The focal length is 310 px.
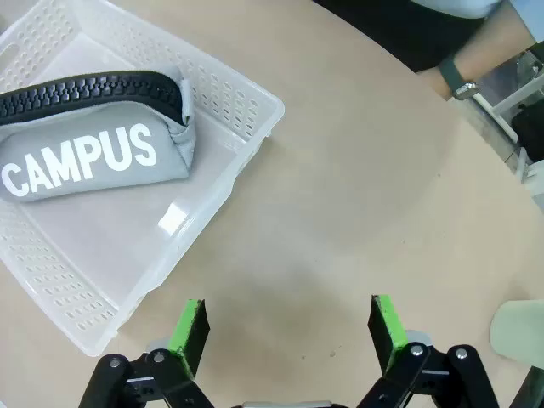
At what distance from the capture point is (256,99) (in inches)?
8.08

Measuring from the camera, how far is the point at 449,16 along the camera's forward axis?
0.264 meters

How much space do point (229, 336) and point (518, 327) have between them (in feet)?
0.963

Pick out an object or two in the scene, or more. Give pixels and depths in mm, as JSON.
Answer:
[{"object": "pale green cup", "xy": [518, 333], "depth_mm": 226}, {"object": "basket", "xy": [127, 234], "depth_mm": 242}]

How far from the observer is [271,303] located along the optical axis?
0.813 feet

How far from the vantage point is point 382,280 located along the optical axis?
26.1 cm

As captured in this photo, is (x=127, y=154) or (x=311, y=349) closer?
(x=127, y=154)

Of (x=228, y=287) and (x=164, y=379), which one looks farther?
(x=228, y=287)

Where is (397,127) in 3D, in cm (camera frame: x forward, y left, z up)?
(29.0, -12.9, 8.6)

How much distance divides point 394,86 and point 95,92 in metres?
0.290

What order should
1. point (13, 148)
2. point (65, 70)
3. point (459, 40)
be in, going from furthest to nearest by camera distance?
point (459, 40) → point (65, 70) → point (13, 148)

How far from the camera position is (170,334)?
234mm

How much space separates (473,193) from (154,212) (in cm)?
32.8

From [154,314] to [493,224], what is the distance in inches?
14.35

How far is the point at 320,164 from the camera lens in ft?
0.894

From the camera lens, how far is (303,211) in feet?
0.865

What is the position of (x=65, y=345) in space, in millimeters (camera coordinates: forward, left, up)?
(219, 194, -125)

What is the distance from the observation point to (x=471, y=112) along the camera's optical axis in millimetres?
1286
